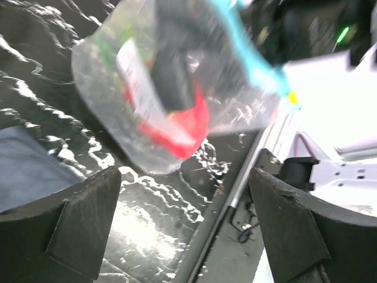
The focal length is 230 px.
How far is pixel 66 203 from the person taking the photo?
0.09 m

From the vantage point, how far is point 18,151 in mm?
293

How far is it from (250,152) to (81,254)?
1.547ft

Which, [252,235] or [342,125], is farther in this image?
[342,125]

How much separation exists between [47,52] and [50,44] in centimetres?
1.4

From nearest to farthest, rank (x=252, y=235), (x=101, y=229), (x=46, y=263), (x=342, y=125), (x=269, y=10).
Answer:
1. (x=46, y=263)
2. (x=101, y=229)
3. (x=269, y=10)
4. (x=252, y=235)
5. (x=342, y=125)

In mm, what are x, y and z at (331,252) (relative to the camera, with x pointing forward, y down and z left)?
(66, 32, -41)

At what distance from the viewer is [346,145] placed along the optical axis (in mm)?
689

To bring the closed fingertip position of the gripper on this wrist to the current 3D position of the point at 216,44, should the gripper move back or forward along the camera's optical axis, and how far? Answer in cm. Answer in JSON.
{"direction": "forward", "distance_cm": 4.5}

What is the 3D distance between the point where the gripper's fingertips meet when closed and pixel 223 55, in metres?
0.11

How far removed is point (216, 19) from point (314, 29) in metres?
0.07

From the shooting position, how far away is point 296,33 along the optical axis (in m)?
0.17

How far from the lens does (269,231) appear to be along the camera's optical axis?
115mm

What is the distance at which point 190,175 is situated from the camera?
436 mm

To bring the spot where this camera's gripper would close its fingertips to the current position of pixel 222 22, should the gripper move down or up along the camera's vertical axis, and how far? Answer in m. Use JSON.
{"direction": "up", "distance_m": 0.119}

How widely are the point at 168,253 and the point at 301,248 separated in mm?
342

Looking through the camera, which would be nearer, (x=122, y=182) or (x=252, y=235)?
(x=122, y=182)

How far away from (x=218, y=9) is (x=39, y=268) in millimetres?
200

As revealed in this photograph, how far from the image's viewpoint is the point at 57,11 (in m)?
0.38

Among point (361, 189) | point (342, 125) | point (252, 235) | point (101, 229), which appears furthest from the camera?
point (342, 125)

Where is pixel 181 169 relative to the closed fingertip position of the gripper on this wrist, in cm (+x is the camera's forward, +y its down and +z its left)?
(28.1, 2.8, 1.2)

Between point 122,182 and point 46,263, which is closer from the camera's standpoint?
point 46,263

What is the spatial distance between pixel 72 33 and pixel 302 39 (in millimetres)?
370

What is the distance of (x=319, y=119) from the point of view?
675 millimetres

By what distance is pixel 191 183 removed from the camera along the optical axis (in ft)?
1.42

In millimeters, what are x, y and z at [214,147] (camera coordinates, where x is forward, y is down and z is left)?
(480, 7, -53)

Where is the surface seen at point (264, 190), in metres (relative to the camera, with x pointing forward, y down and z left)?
(0.125, 0.025, -0.041)
